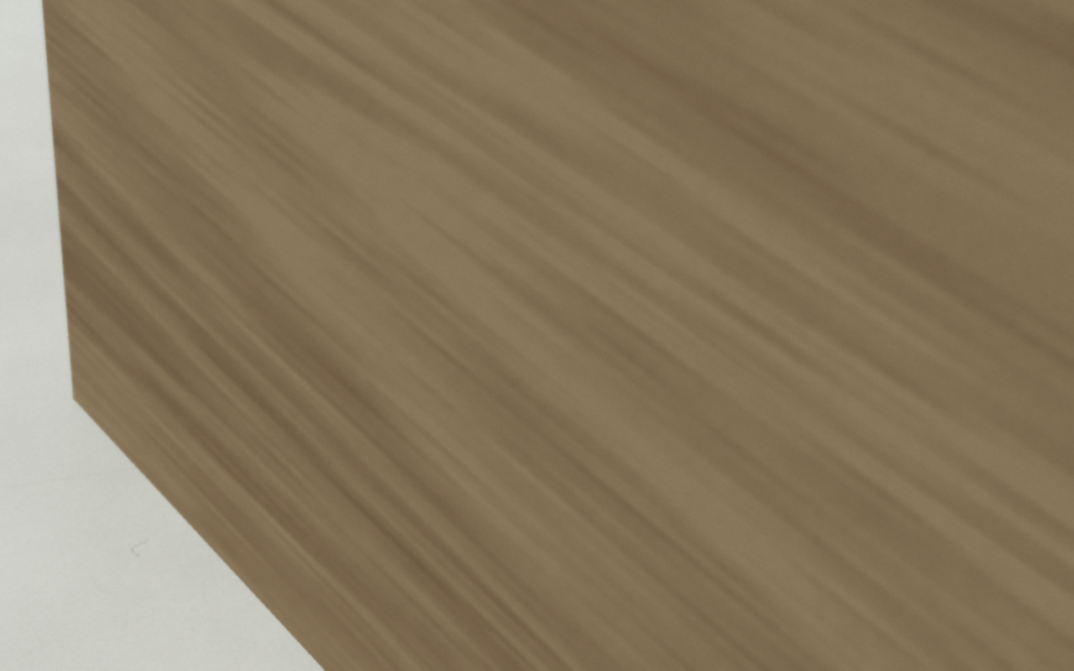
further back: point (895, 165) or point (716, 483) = point (716, 483)
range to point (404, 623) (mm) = 325
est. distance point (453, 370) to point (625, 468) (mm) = 36
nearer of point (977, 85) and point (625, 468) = point (977, 85)
